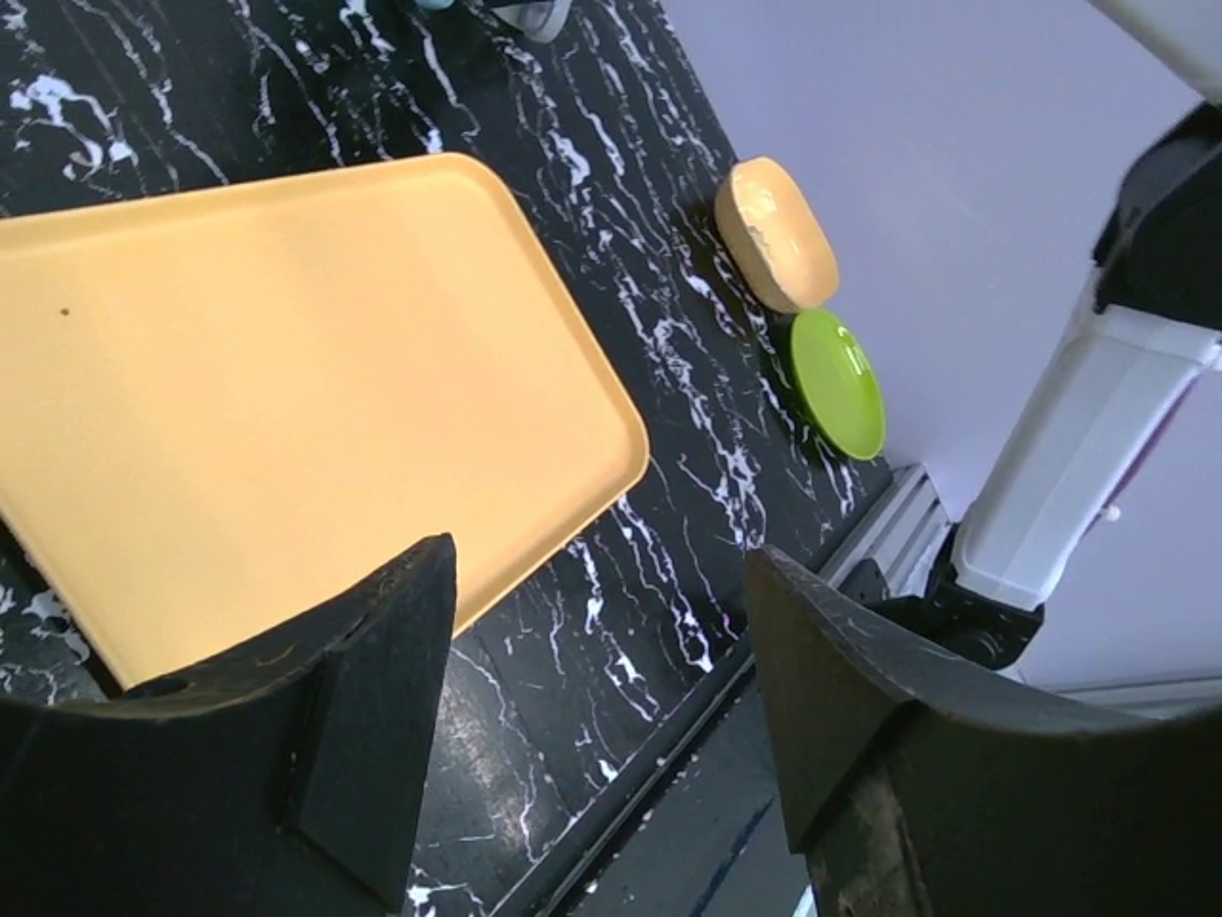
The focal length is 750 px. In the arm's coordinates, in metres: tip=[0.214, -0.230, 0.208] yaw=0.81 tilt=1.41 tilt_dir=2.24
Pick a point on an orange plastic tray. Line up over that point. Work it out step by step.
Orange plastic tray: pixel (287, 384)
Where the gripper would land: (251, 693)
Error right in the image ≈ -0.016 m (measured parallel to the ground, though from here the point appears right of the landing spot)
Error up in the image ≈ 0.128 m
Image right, in the arm's axes = (cos(yaw), sin(yaw)) = (cos(0.81), sin(0.81)) = (0.689, 0.724)
Image up, in the arm's axes = (-sin(yaw), cos(yaw)) = (-0.724, 0.689)
Move = error right × image right + error up × image up = -0.016 × (0.689, 0.724) + 0.128 × (-0.724, 0.689) = (-0.104, 0.077) m
Target = tip + move = (0.214, -0.230) + (-0.104, 0.077) = (0.110, -0.153) m
Distance to move = √((-0.104)² + 0.077²) = 0.129 m
Lined up before moving (within 0.02 m)? 0.129 ≥ 0.02, so no
